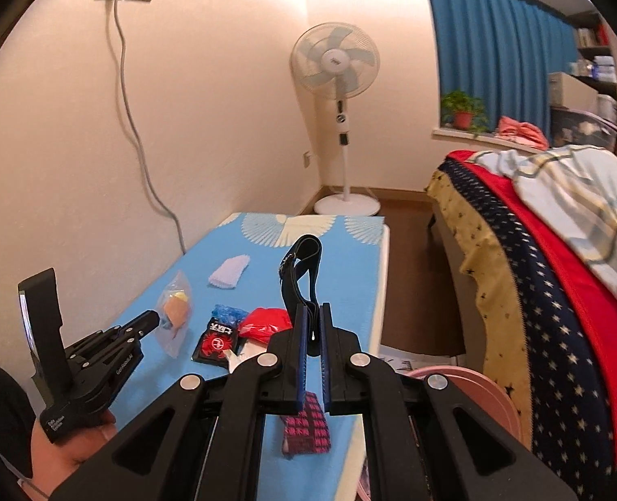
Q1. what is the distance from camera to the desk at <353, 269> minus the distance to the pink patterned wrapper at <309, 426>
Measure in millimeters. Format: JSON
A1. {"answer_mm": 259}

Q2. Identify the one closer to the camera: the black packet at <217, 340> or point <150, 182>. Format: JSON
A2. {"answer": "black packet at <217, 340>"}

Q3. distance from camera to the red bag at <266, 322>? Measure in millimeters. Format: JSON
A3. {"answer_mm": 334}

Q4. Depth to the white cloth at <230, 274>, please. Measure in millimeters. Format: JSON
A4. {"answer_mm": 476}

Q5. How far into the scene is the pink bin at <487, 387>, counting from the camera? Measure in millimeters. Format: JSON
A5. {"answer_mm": 258}

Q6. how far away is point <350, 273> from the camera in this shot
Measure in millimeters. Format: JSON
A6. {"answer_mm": 461}

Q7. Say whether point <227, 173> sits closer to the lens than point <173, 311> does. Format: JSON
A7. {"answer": false}

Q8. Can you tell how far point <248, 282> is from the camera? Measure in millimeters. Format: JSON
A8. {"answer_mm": 473}

